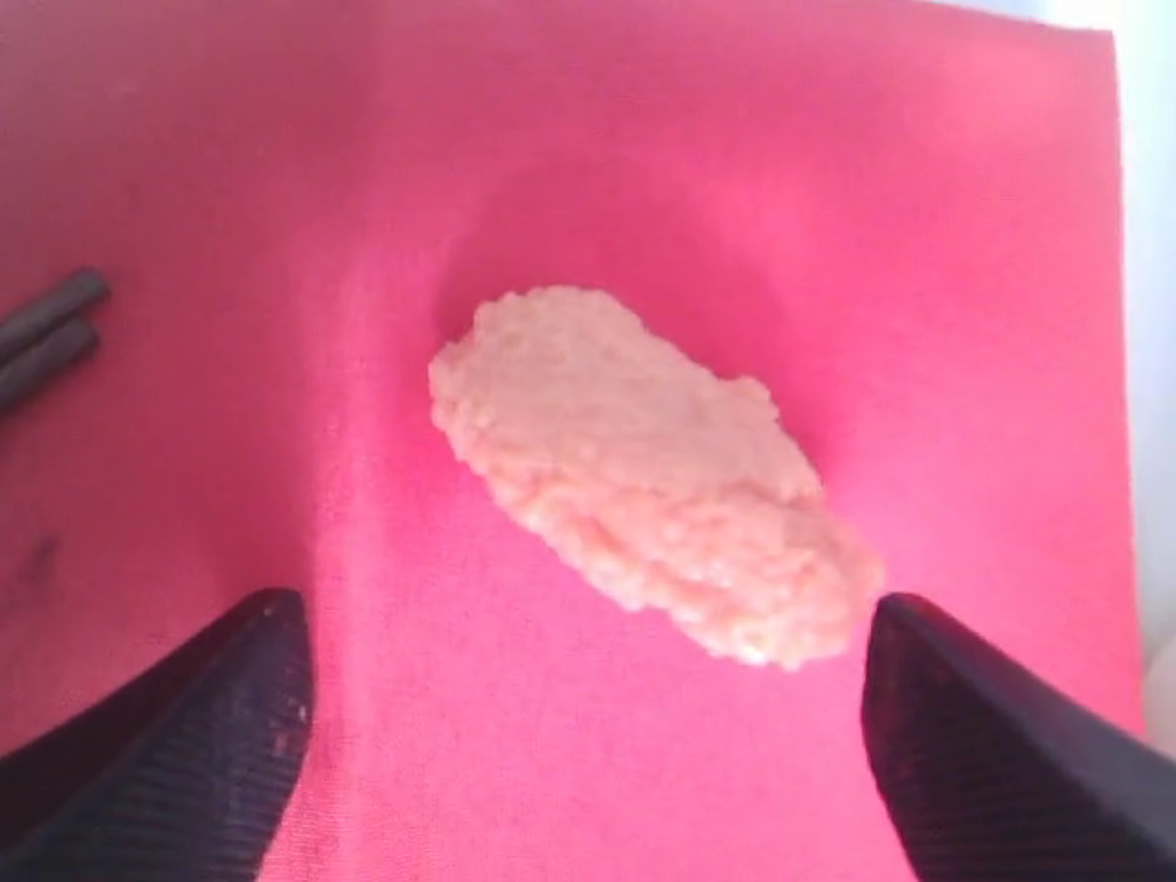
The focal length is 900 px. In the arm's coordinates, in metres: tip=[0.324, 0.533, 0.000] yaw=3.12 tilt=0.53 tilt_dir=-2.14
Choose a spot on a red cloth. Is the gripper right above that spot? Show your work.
Red cloth: pixel (855, 201)
Spot straight below the gripper: (542, 624)
Gap right in the picture ≈ 0.052 m
Gap up in the picture ≈ 0.069 m
Picture right, in the arm's axes = (cos(yaw), sin(yaw)) = (cos(3.12), sin(3.12)) = (-1.000, 0.022)
Picture up, in the arm's axes = (-sin(yaw), cos(yaw)) = (-0.022, -1.000)
Move = gap right × picture right + gap up × picture up = 0.052 × (-1.000, 0.022) + 0.069 × (-0.022, -1.000) = (-0.054, -0.068) m
New position = tip + move = (0.324, 0.533) + (-0.054, -0.068) = (0.270, 0.465) m
Distance to move = √((-0.054)² + (-0.068)²) = 0.087 m
Lined up (within 0.02 m)? 0.087 ≥ 0.02, so no
